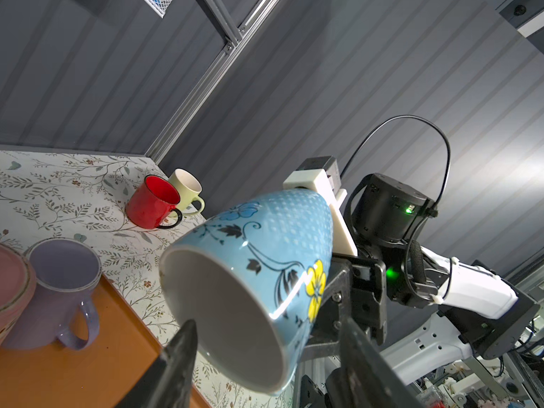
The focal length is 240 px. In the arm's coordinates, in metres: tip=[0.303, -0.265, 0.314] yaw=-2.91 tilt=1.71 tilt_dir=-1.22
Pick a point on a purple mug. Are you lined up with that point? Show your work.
Purple mug: at (65, 262)
Going straight down, the gripper lands at: (265, 333)
Gap right in the picture ≈ -0.129 m
Gap up in the picture ≈ 0.171 m
Picture right, in the arm's axes = (cos(yaw), sin(yaw)) = (cos(-2.91), sin(-2.91)) = (-0.973, -0.230)
Picture up, in the arm's axes = (-sin(yaw), cos(yaw)) = (0.230, -0.973)
Move = gap right * picture right + gap up * picture up = -0.129 * (-0.973, -0.230) + 0.171 * (0.230, -0.973) = (0.165, -0.137) m
Target = tip + move = (0.303, -0.265) + (0.165, -0.137) = (0.468, -0.402) m
Length of the move = sqrt(0.165^2 + (-0.137)^2) = 0.214 m
Lined up (within 0.02 m)? 0.214 >= 0.02, so no
